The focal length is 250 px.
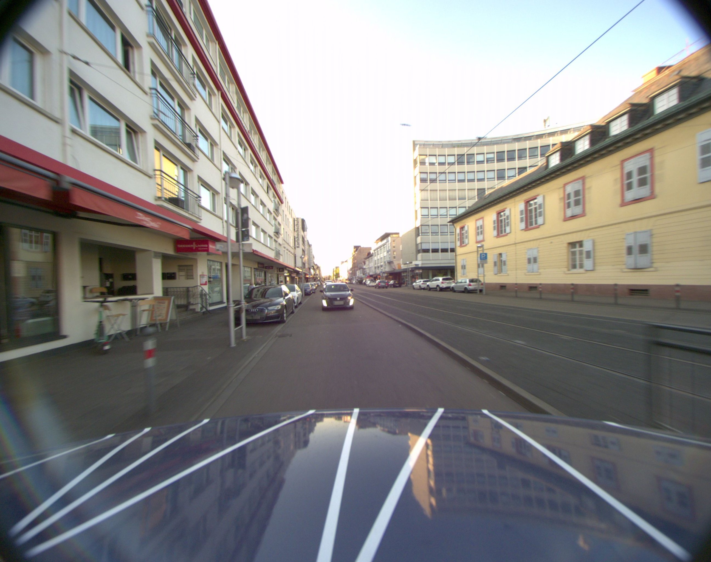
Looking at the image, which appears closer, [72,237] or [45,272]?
[45,272]

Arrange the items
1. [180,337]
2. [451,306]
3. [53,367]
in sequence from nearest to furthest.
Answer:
[53,367], [180,337], [451,306]

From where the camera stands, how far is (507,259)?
23660 mm

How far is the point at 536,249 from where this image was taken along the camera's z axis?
20.4 m

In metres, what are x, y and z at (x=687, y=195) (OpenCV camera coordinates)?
(15.64, -4.16, 11.80)

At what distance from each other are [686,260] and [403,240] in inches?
1722

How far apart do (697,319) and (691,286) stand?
5556mm

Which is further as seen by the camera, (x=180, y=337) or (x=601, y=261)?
(x=601, y=261)

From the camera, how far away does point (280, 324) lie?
29.2 feet

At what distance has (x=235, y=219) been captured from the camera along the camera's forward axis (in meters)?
6.82

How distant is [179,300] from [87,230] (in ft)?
18.6

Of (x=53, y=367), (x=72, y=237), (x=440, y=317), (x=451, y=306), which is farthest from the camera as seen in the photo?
(x=451, y=306)

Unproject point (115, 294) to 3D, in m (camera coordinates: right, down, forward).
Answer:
(-10.75, 0.48, 11.12)

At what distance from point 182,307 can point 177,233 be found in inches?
284

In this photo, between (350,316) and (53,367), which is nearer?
(53,367)

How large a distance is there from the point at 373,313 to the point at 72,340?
32.4ft

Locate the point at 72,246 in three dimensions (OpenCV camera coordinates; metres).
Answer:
(-6.69, -0.87, 5.87)

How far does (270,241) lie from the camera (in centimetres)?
2851

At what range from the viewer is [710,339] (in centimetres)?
566

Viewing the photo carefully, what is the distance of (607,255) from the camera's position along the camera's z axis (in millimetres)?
15297

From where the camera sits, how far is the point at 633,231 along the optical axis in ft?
45.7

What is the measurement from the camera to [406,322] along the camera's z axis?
8978 millimetres

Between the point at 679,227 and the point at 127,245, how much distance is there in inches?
911
